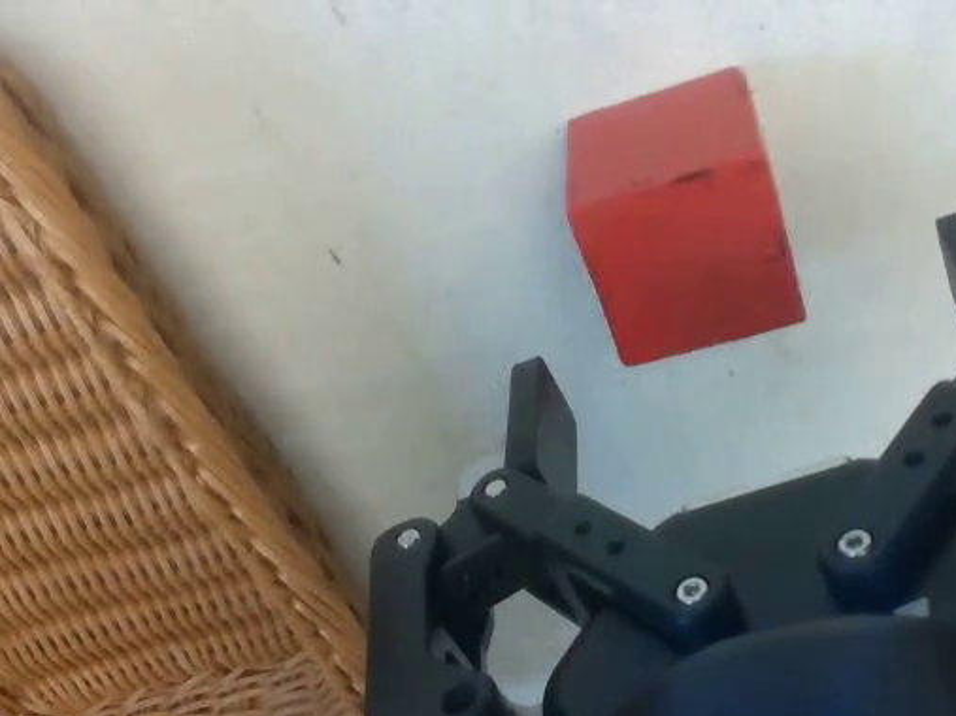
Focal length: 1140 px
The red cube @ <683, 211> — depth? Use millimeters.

That's 266 mm.

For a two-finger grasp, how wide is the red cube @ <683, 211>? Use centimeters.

Around 4.8 cm across.

